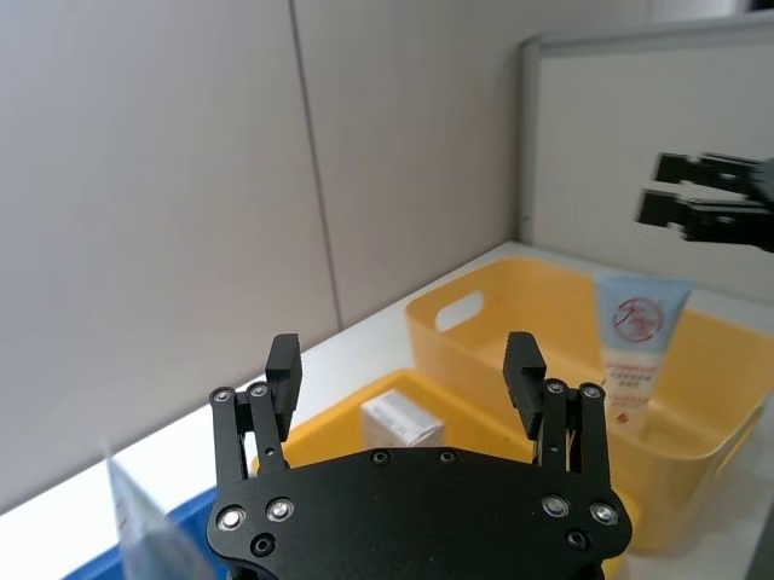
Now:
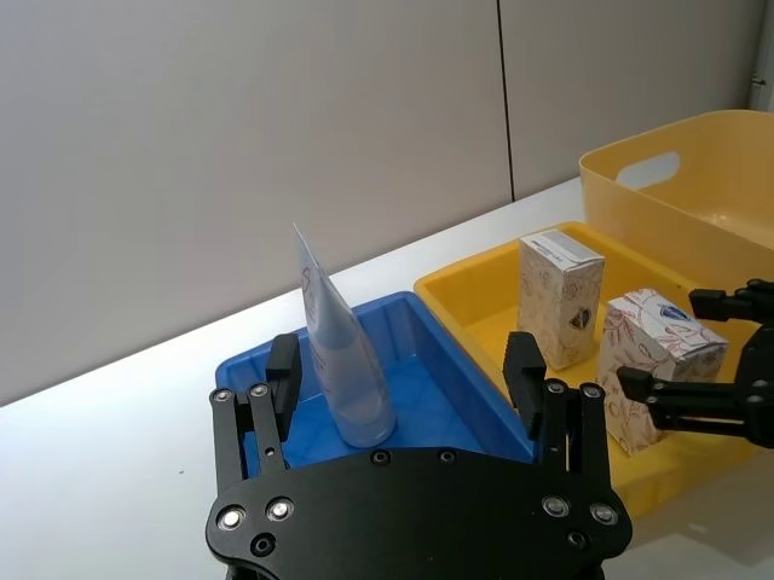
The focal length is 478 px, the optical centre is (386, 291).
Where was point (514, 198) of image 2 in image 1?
[342, 327]
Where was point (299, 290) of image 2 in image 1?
[103, 466]
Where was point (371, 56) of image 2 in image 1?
[188, 204]
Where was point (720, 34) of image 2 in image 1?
[492, 181]
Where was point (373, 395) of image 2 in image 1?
out of view
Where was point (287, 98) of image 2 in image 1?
[86, 252]
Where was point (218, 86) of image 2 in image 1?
out of view
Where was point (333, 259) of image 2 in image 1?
[147, 419]
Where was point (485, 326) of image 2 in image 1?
hidden
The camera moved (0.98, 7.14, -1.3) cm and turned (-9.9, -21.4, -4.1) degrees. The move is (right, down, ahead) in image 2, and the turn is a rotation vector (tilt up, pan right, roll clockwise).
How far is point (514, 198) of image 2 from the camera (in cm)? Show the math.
Match in image 1: (342, 327)
Lens distortion: small
Without the rotation = (342, 327) rotated by (9.9, 21.4, 4.1) degrees = (525, 246)
Shift in y = 246 - 198 = 48 px
Pixels from centre = 246 - 291 = -45 px
Depth = (focal length * move down - pixels from centre * move ahead) / shift = (478 * 7.14 - (-45) * (-1.3)) / 48 = (3412.92 - 58.5) / 48 = 3354.42 / 48 = 69.9 cm
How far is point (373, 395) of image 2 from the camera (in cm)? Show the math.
Match in image 1: out of view, so can't triangulate
Depth ~ 34.1 cm
